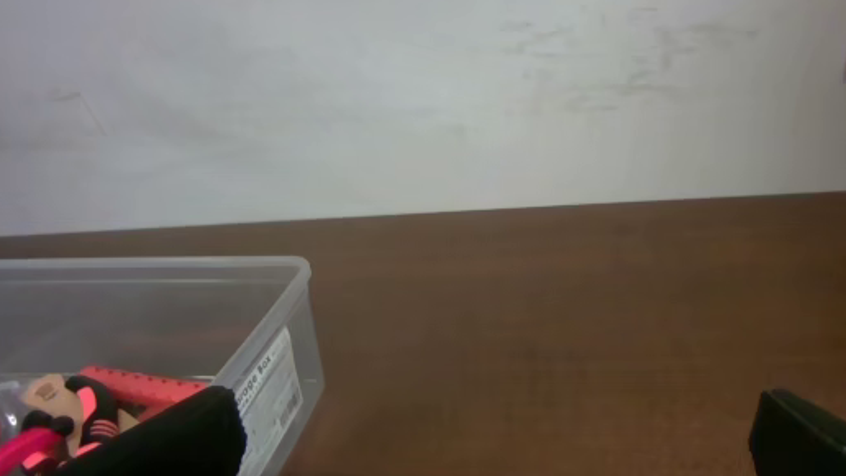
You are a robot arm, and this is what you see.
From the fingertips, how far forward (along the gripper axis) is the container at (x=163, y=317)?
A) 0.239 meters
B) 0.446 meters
A
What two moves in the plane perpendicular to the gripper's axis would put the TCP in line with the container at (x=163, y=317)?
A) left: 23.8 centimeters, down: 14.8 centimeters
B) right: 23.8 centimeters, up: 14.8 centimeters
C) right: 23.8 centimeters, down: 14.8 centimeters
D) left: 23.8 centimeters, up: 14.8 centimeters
A
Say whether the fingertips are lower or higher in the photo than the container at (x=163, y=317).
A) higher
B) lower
B
